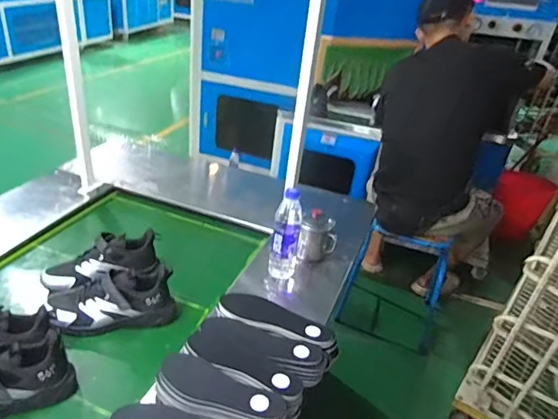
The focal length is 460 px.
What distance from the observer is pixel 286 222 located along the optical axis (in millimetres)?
1014

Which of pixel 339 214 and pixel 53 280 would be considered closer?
pixel 53 280

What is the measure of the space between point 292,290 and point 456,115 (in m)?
0.985

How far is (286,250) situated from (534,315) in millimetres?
884

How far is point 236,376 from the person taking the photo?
0.702m

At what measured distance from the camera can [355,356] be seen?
6.211 ft

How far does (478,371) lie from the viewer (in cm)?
142.8

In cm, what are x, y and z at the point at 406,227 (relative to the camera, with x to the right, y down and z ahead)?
(45.1, 7.4, 172.8)

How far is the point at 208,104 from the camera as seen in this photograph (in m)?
2.795

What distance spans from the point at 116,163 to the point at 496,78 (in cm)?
127.9

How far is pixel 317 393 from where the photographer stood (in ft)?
4.964

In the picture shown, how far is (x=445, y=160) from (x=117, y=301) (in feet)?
4.210

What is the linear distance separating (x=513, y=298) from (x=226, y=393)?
3.619 feet

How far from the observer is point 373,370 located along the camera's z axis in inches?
71.61

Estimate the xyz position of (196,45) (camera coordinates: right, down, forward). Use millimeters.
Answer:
(-488, -919, 2692)

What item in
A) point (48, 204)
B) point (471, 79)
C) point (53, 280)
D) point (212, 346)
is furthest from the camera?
point (471, 79)

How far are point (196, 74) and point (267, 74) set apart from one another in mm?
430

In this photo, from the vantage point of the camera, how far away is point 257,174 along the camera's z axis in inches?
109.56

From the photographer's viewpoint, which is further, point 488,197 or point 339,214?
point 488,197

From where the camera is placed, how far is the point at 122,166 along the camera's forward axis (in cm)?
149.3

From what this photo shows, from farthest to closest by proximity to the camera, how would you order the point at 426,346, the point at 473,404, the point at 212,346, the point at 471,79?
the point at 426,346
the point at 471,79
the point at 473,404
the point at 212,346

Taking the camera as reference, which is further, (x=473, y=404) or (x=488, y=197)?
(x=488, y=197)

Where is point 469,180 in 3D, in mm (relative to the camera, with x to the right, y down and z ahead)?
(636, -87, 1663)
